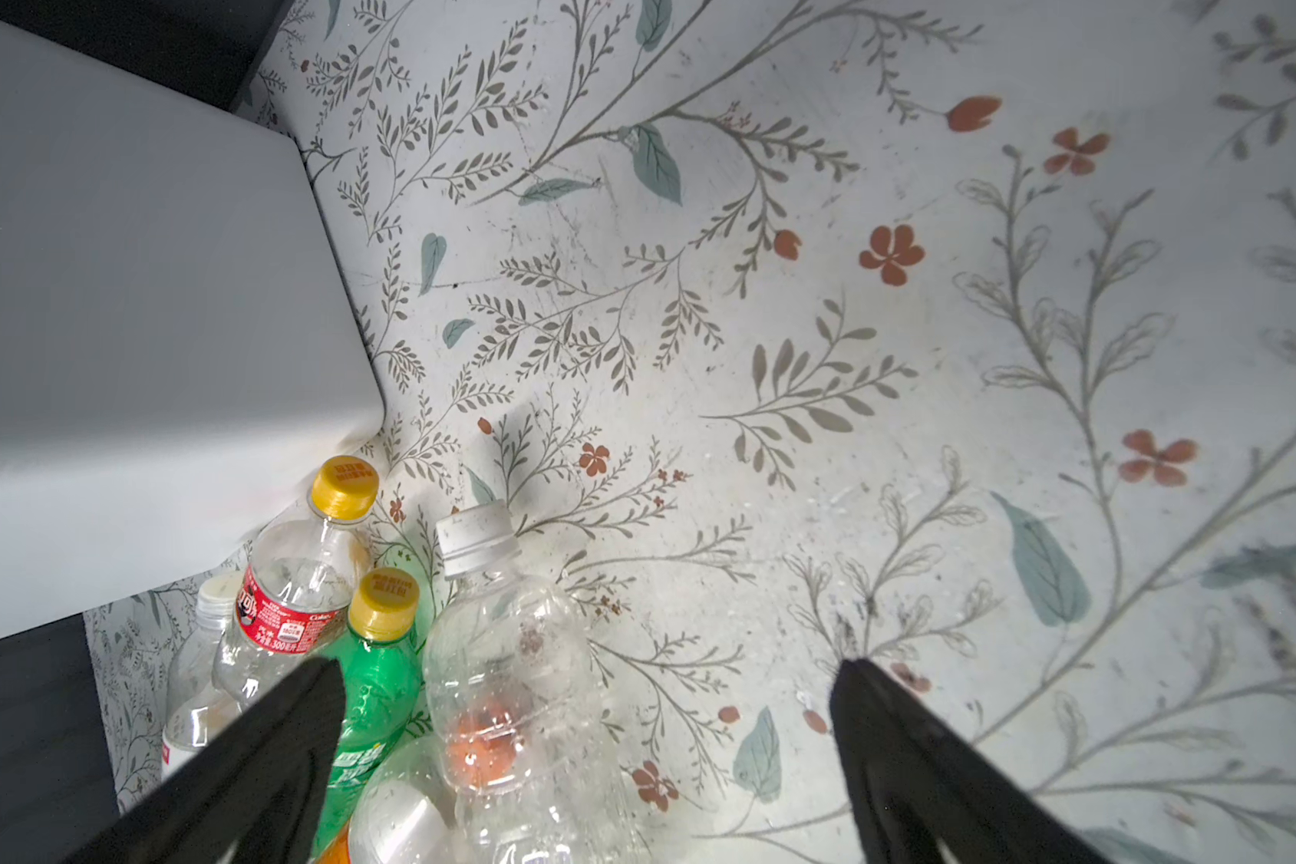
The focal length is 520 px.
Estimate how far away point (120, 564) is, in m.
0.294
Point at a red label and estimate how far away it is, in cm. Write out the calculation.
Pixel: (280, 628)
Edges: (238, 598), (317, 638)
Size in pixels = sqrt((317 - 238)**2 + (638 - 598)**2) = 89 px
Real size ~ 4.4 cm
Depth = focal length * real size / size in pixels = 520 * 4.4 / 89 = 25.7 cm
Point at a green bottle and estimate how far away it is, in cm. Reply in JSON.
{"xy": [377, 657], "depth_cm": 25.2}
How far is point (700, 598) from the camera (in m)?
0.197
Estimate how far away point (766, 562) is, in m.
0.183
